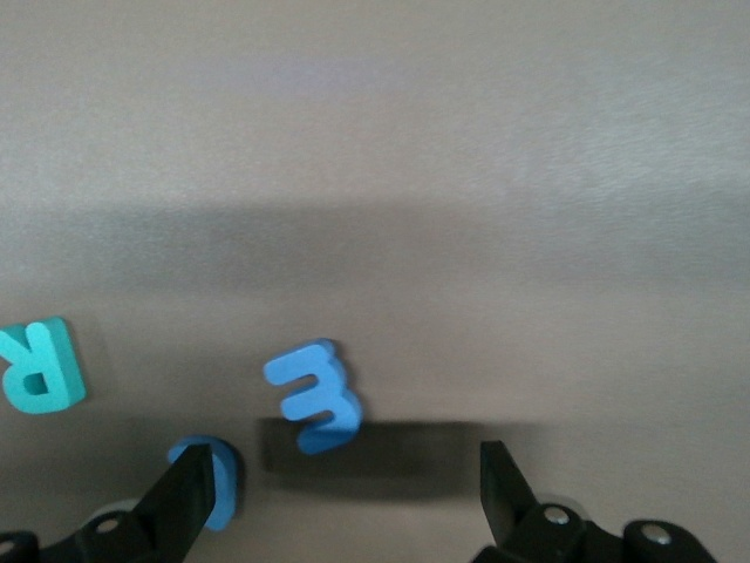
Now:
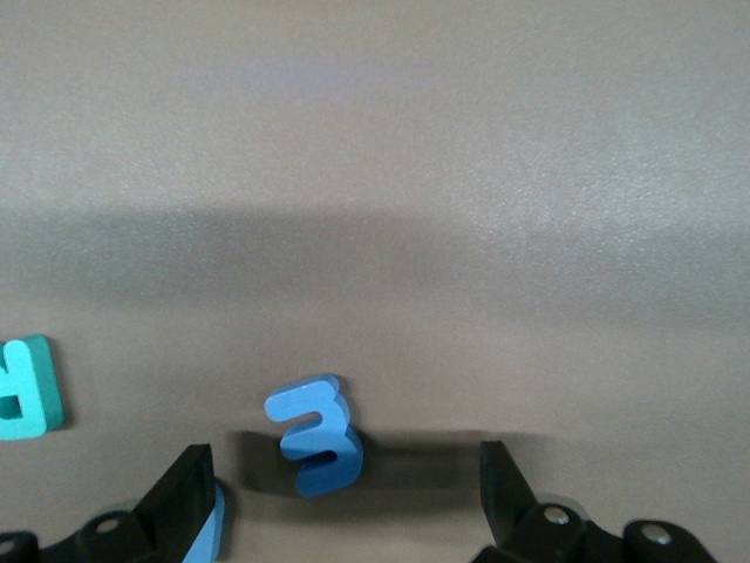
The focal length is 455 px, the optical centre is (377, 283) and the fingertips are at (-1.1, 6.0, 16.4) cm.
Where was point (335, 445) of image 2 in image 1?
[332, 405]
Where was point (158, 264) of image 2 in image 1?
[158, 244]
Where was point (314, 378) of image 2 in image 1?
[309, 342]
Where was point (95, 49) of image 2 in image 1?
[84, 44]
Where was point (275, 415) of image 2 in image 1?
[275, 379]
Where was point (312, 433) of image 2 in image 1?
[309, 395]
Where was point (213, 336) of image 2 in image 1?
[217, 313]
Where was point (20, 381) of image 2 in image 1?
[43, 360]
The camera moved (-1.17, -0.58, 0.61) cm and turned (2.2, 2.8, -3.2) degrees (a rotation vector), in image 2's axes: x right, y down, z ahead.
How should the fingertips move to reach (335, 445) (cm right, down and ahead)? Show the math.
Match in image 1: (332, 405)
Lens distortion: small
Corrected for the turn = (332, 405) rotated by (-2.2, -2.8, 3.2) degrees = (301, 421)
Parallax in x = 301 - 335 = -34 px
Pixels from centre = 301 - 377 = -76 px
Depth = (focal length * move right - pixels from centre * move ahead) / parallax = (455 * (-1.17) - (-76) * 0.61) / (-34) = (-532.35 - (-46.36)) / (-34) = -485.99 / (-34) = 14.3 cm
Right of the camera = (x - centre x) * depth / focal length = (335 - 377) * 14.3 / 455 = -1.3 cm
Down from the camera = (y - centre y) * depth / focal length = (445 - 283) * 14.3 / 455 = 5.1 cm
Offset = (right, down, depth) - fingertips = (-1.3, 5.1, 14.3) - (-1.1, 6.0, 16.4) = (-0.2, -0.9, -2.1) cm
Is that point where the fingertips would close? maybe
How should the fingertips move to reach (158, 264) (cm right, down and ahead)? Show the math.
Match in image 1: (158, 244)
Lens distortion: small
Corrected for the turn = (158, 244) rotated by (-2.2, -2.8, 3.2) degrees = (133, 248)
Parallax in x = 133 - 158 = -25 px
Pixels from centre = 133 - 377 = -244 px
Depth = (focal length * move right - pixels from centre * move ahead) / parallax = (455 * (-1.17) - (-244) * 0.61) / (-25) = (-532.35 - (-148.84)) / (-25) = -383.51 / (-25) = 15.3 cm
Right of the camera = (x - centre x) * depth / focal length = (158 - 377) * 15.3 / 455 = -7.4 cm
Down from the camera = (y - centre y) * depth / focal length = (264 - 283) * 15.3 / 455 = -0.6 cm
Offset = (right, down, depth) - fingertips = (-7.4, -0.6, 15.3) - (-1.1, 6.0, 16.4) = (-6.3, -6.6, -1.1) cm
Is that point where the fingertips would close? no
